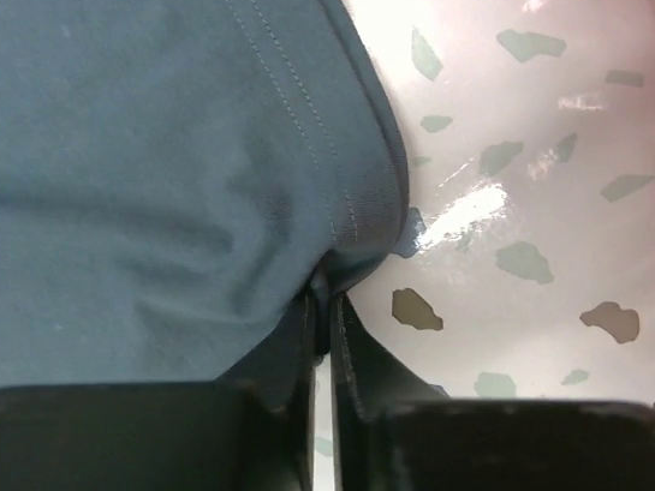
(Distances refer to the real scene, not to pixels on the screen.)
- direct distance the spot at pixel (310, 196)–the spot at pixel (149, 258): 54 millimeters
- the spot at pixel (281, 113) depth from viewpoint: 136 millimeters
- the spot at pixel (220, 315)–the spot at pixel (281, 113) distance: 66 millimeters
